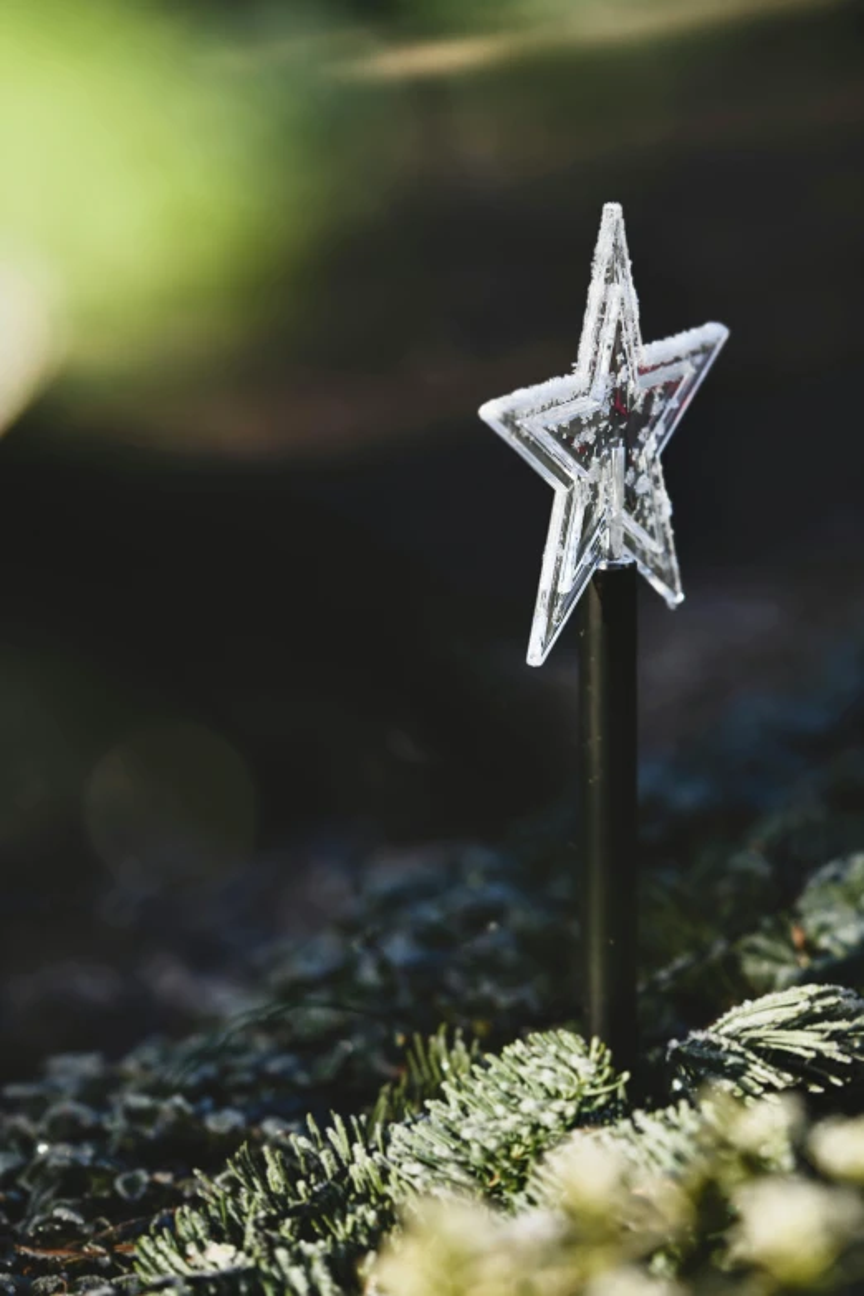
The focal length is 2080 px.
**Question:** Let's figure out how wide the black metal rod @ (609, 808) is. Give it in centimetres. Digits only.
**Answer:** 1.1

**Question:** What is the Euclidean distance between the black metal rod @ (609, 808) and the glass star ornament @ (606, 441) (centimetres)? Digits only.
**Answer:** 7.8

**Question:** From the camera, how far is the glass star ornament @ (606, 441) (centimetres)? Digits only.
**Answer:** 43.6

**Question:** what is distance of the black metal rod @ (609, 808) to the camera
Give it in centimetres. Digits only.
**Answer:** 44.2

